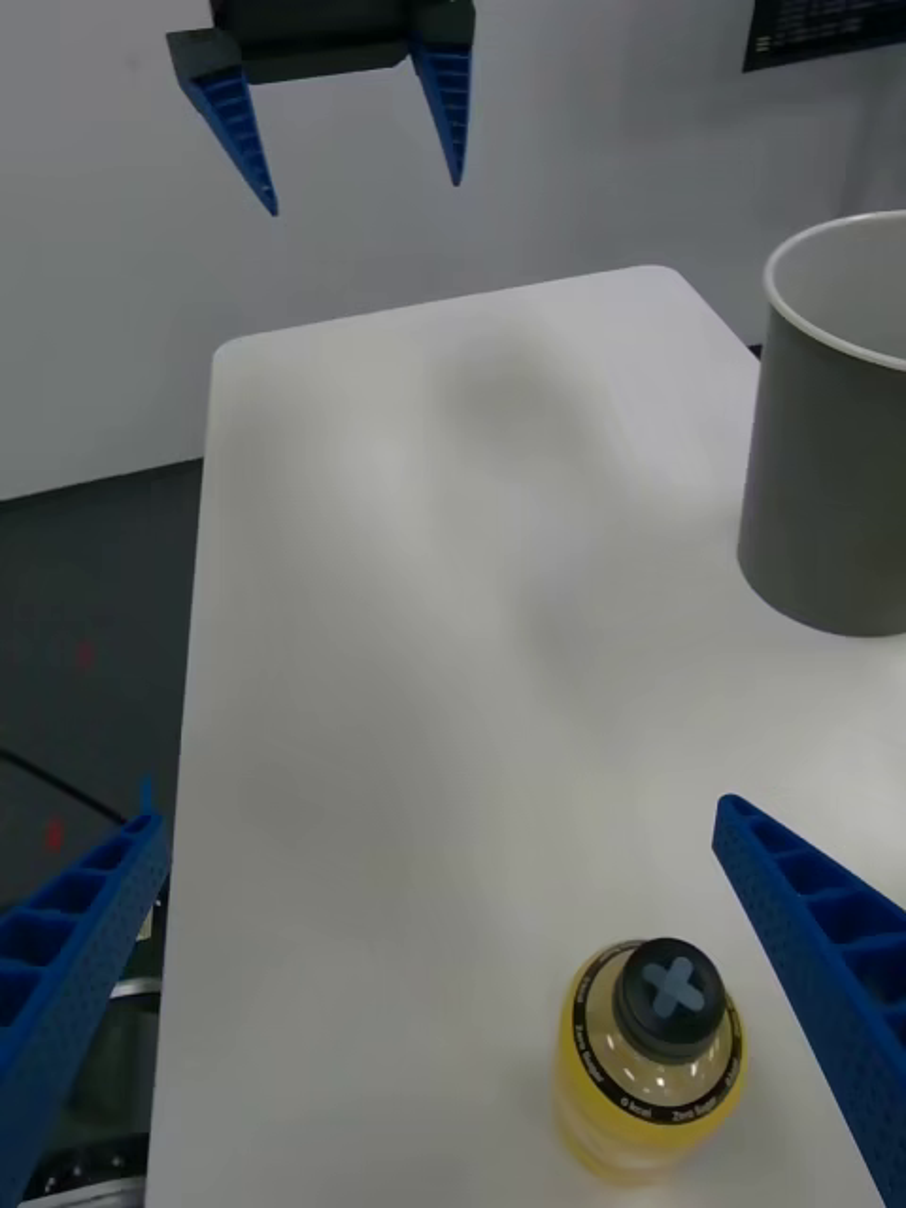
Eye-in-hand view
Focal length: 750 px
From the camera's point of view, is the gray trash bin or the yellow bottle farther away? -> the gray trash bin
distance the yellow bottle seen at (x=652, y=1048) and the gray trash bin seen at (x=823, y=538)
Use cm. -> 38.3 cm
